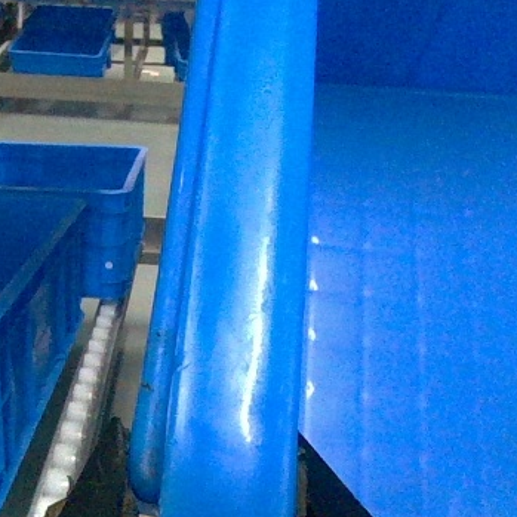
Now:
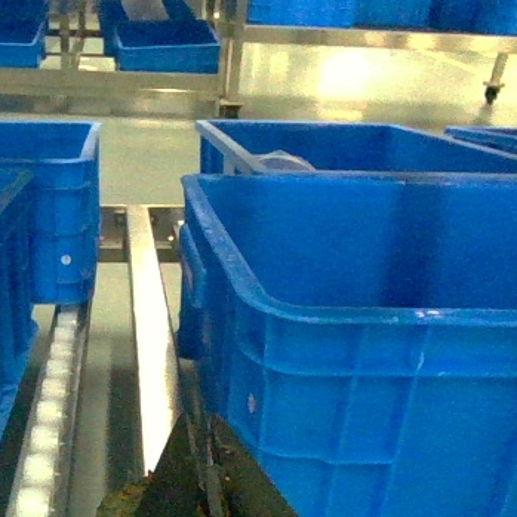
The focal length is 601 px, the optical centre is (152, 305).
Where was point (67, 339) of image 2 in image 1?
[106, 326]
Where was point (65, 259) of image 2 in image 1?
[108, 265]
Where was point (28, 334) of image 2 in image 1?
[76, 319]
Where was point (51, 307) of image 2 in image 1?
[95, 300]
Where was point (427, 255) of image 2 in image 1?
hidden
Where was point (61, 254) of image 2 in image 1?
[105, 260]
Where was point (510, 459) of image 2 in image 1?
hidden
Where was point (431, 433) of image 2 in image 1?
hidden
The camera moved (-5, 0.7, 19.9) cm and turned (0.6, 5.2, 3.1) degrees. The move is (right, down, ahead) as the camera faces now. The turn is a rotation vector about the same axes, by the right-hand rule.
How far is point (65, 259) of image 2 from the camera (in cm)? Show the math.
In image 1: (108, 265)
Lens distortion: small
With the camera's turn undone = (108, 265) rotated by (-0.6, -5.2, -3.1) degrees = (51, 275)
Shift in y = 275 - 259 = 16 px
Pixels from centre = 275 - 305 = -30 px
Depth = (focal length × move down - pixels from centre × move ahead) / shift = (601 × 0.7 - (-30) × 19.9) / 16 = (420.7 - (-597)) / 16 = 1017.7 / 16 = 63.6 cm
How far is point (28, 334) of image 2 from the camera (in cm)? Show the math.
In image 1: (76, 319)
Lens distortion: small
With the camera's turn undone = (76, 319) rotated by (-0.6, -5.2, -3.1) degrees = (21, 331)
Shift in x = 21 - 28 = -7 px, too small to triangulate
Depth ≈ 58.0 cm
